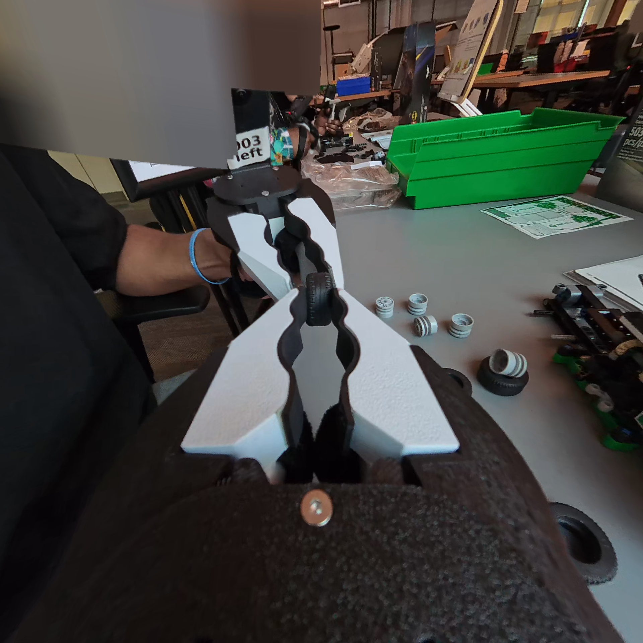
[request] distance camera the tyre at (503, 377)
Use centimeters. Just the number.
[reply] 19.1
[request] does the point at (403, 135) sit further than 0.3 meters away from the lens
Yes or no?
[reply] Yes
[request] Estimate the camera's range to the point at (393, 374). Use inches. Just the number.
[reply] 3.3
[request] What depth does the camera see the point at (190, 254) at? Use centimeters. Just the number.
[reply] 35.2
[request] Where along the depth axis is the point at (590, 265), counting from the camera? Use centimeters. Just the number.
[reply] 30.0
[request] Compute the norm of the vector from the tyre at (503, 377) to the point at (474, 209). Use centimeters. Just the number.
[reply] 36.5
